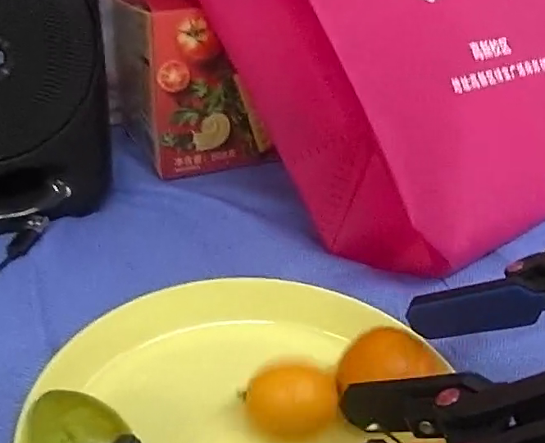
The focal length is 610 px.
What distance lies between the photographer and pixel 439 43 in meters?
0.342

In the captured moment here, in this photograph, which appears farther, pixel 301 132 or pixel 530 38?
pixel 530 38

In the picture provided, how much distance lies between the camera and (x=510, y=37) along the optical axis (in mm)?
391

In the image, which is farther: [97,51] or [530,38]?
[530,38]

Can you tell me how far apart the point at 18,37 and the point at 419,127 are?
0.216 m

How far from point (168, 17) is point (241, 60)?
5.6 centimetres

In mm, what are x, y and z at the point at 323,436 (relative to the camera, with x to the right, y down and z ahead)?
(21, 86, 236)

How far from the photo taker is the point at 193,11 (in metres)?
0.354

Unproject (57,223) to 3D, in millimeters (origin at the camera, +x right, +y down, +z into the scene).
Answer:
(-128, -1, 352)

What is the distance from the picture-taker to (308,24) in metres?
0.289

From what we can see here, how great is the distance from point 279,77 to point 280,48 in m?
0.016

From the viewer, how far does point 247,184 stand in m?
0.396

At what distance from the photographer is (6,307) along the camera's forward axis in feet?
0.950

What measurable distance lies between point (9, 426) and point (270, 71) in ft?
0.717

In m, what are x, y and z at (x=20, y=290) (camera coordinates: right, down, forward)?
(-0.132, 0.034, 0.302)

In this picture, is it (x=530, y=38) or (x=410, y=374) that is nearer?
(x=410, y=374)

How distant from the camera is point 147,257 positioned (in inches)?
12.91

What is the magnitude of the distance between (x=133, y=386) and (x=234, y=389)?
4.4 cm

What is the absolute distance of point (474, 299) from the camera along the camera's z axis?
214 millimetres

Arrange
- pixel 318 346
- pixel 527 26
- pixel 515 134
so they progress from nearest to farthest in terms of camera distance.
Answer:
pixel 318 346 → pixel 515 134 → pixel 527 26

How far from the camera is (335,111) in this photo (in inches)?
11.74

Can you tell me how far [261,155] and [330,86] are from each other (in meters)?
0.130

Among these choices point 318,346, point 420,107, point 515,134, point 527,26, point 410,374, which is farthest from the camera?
point 527,26
